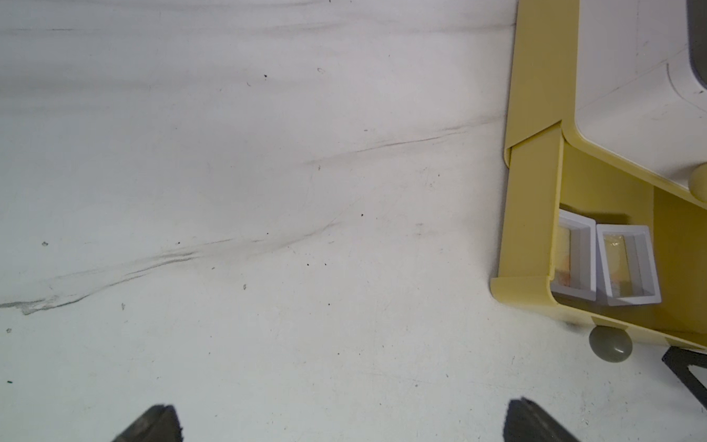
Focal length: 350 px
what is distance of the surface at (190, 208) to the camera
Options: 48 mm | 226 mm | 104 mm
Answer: 226 mm
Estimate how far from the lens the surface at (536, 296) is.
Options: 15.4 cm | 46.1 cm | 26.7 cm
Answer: 26.7 cm
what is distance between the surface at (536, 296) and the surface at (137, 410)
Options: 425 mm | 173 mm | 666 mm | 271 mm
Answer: 271 mm
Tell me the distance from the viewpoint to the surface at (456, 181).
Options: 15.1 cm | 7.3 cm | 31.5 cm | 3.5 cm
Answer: 31.5 cm
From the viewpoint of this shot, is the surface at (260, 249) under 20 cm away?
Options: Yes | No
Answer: No
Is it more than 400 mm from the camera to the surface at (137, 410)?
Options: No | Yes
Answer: No
